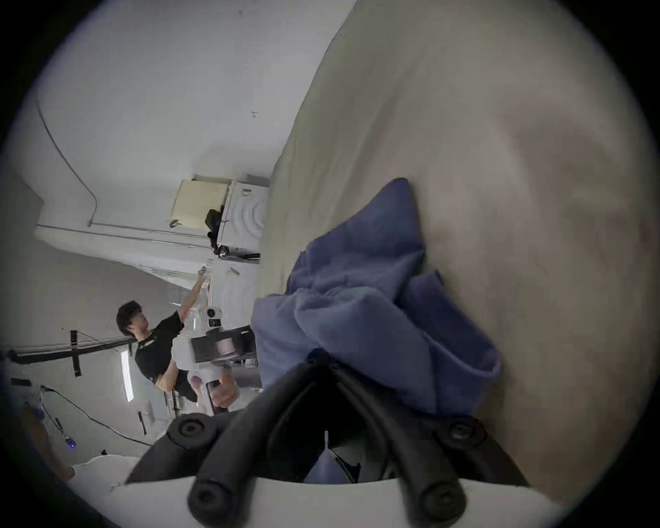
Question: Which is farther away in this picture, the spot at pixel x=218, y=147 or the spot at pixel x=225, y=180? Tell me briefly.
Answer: It would be the spot at pixel x=225, y=180.

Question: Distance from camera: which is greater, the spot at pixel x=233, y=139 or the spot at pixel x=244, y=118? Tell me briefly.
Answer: Probably the spot at pixel x=233, y=139.

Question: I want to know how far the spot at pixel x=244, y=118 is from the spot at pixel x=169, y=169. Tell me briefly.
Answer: It comes to 3.2 feet.

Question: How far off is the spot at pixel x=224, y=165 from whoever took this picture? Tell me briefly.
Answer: Estimated at 4.3 feet.

